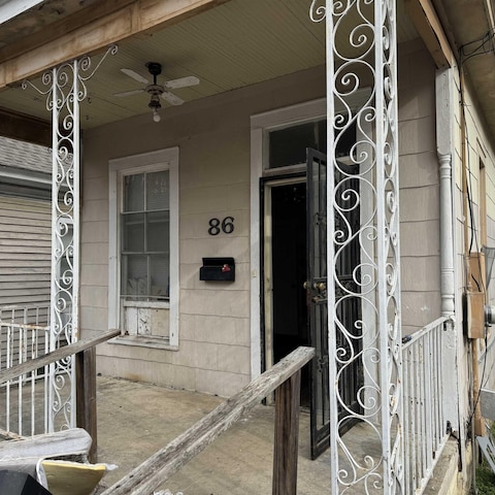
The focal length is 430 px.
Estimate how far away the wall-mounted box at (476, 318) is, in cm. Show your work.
Endpoints: (474, 291), (476, 339)
Real size ≈ 33.8 cm
Apparent size = √((476 - 474)² + (339 - 291)²) = 48 px
Distance = focal length × real size / apparent size = 430 × 33.8 / 48 = 302.8 cm
